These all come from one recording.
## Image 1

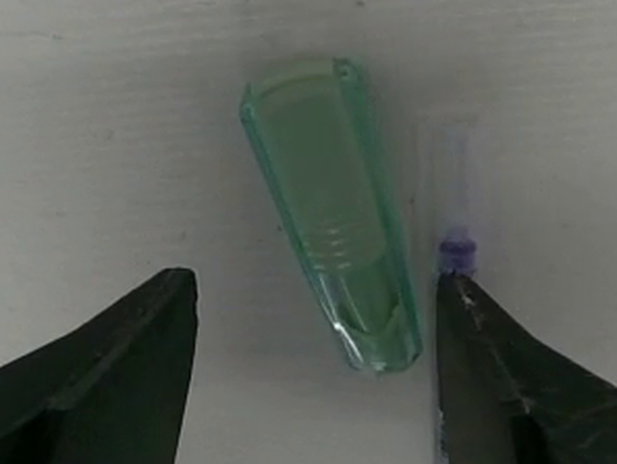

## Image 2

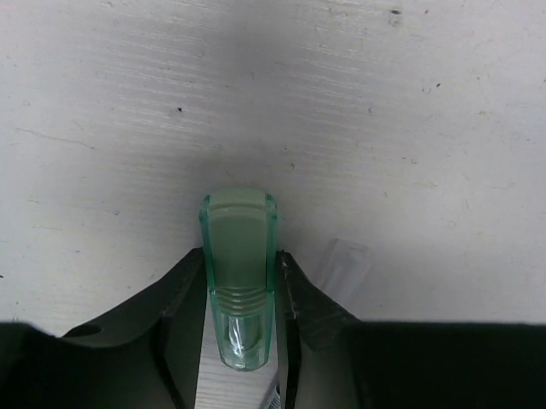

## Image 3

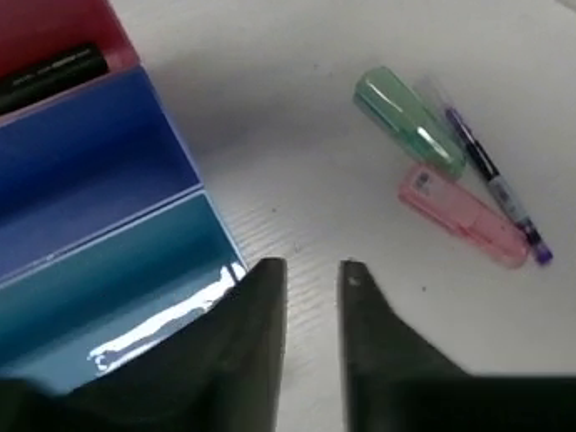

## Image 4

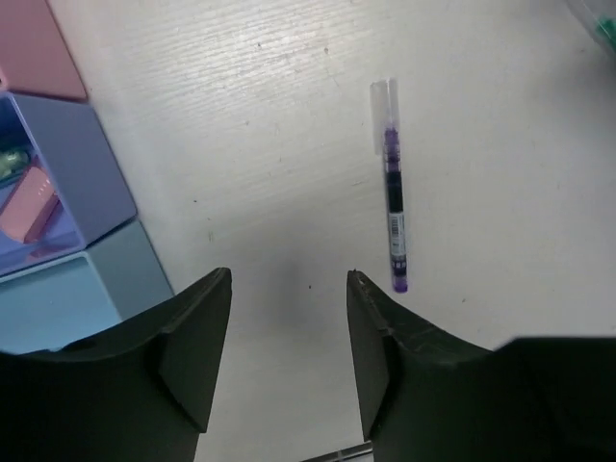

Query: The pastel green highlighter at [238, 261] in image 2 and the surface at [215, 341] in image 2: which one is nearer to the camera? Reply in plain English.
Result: Closer: the pastel green highlighter at [238, 261] in image 2
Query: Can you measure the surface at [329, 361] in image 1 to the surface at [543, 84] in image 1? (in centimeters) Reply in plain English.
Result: About 9 cm apart.
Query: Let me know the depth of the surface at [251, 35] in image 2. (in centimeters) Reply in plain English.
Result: Approximately 11 cm.
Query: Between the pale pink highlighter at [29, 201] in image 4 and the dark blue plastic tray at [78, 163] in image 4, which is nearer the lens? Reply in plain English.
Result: The dark blue plastic tray is closest.
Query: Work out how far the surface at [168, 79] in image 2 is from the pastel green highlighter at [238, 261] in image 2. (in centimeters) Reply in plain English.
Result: They're about 6 cm apart.
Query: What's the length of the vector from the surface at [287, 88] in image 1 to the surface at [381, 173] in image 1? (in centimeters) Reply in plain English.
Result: ~3 cm
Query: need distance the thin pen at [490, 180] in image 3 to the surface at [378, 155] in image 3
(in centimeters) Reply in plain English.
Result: I'd say 7 cm.
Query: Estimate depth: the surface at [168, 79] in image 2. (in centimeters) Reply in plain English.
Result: The surface at [168, 79] in image 2 sits about 12 cm away.
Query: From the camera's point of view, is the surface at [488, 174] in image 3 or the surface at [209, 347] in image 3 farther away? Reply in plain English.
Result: The surface at [488, 174] in image 3 is further.
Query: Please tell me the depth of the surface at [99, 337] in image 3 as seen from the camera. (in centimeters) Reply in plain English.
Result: About 35 cm.
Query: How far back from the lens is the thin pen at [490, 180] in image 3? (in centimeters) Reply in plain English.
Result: Around 39 cm.
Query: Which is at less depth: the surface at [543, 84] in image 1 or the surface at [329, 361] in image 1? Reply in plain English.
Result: The surface at [543, 84] in image 1 is closest.
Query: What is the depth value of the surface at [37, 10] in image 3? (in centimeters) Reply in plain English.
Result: Looks like 37 cm.
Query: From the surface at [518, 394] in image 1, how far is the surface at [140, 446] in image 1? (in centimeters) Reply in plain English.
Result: Looks like 5 cm.
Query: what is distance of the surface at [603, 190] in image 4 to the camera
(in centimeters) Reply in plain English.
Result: Looks like 26 cm.
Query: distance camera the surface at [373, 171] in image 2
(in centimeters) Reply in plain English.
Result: Looks like 13 cm.
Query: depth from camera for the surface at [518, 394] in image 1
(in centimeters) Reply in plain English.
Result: The depth is 9 cm.
